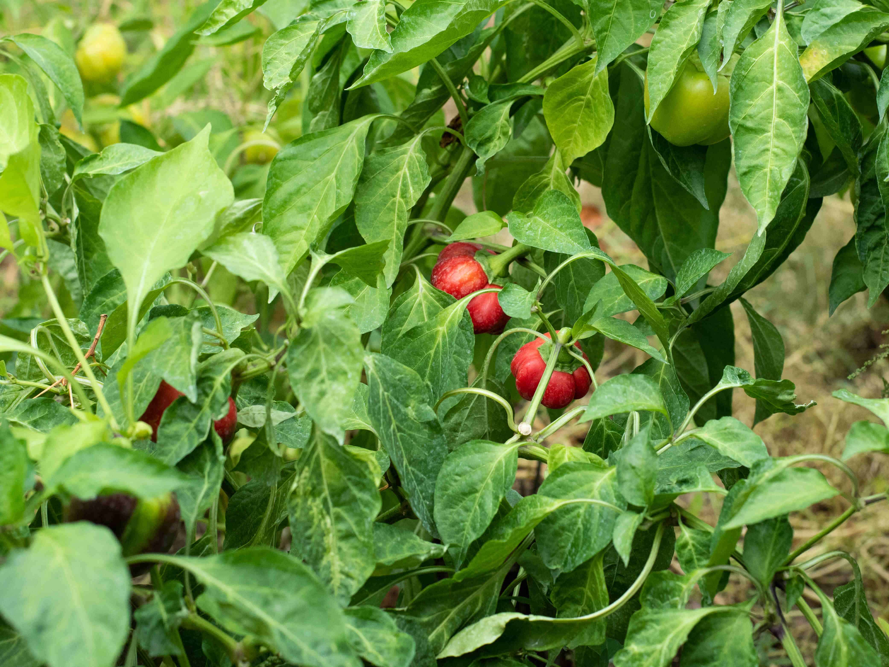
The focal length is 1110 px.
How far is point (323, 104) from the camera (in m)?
0.772
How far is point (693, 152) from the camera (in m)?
0.726
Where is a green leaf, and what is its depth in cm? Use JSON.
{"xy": [768, 118], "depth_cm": 59.8}
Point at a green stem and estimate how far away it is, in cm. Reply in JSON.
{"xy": [76, 348], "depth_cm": 50.3}
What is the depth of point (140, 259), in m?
0.533
